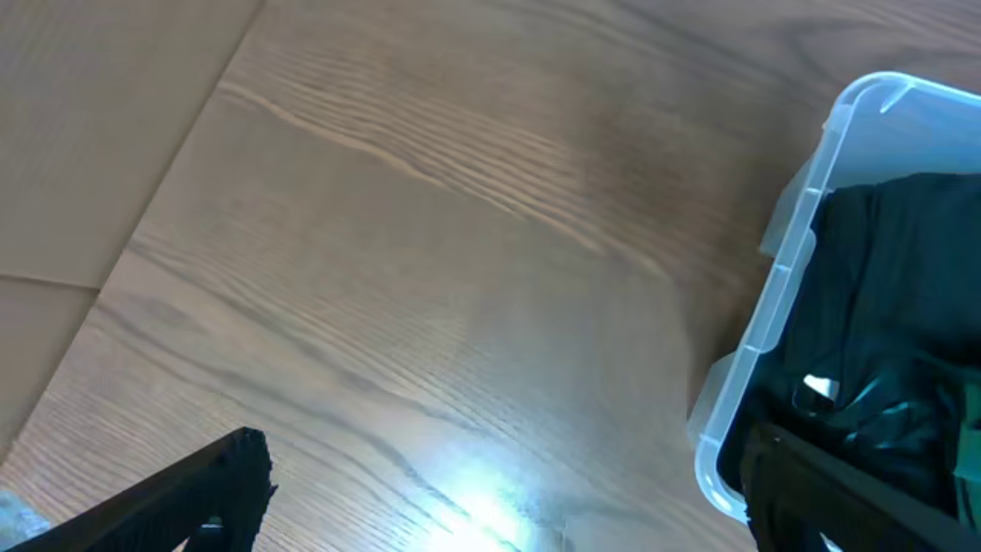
The forward offset of the container at (905,121) from the gripper's fingertips along the tool axis is 262 mm.
To bring the tool in line with the black garment at (883,324), nudge it right.
Lining the jaws up with the container at (905,121) requires a translation of 268 mm to the right and 22 mm up.
